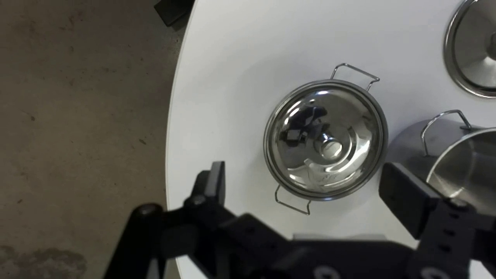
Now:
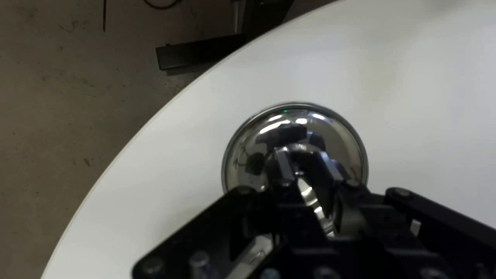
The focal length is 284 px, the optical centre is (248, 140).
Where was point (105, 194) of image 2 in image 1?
[186, 92]
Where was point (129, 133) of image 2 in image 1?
[165, 101]
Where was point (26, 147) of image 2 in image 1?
[87, 149]
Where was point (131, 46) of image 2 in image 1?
[130, 17]
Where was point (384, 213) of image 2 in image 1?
on the gripper
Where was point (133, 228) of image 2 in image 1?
[223, 113]
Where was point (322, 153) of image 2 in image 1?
moved
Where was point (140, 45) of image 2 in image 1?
[137, 12]
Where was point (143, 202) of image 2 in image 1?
[222, 86]
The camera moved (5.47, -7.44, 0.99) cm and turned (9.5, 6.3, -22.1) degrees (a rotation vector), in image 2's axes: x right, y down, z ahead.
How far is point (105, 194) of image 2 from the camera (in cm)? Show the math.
In image 1: (186, 92)
Lens distortion: small
Without the rotation = (186, 92) rotated by (-9.5, -6.3, 22.1) degrees = (169, 112)
Shift in y = 112 − 194 = -82 px
Pixels from centre = 112 − 140 = -28 px
Depth = (focal length × move down − pixels from centre × move ahead) / shift = (284 × (-7.44) − (-28) × 0.99) / (-82) = (-2112.96 − (-27.72)) / (-82) = -2085.24 / (-82) = 25.4 cm
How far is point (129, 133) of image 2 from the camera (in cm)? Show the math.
In image 1: (165, 101)
Lens distortion: small
Without the rotation = (165, 101) rotated by (-9.5, -6.3, 22.1) degrees = (145, 112)
Shift in y = 112 − 133 = -21 px
Pixels from centre = 112 − 140 = -28 px
Depth = (focal length × move down − pixels from centre × move ahead) / shift = (284 × (-7.44) − (-28) × 0.99) / (-21) = (-2112.96 − (-27.72)) / (-21) = -2085.24 / (-21) = 99.3 cm
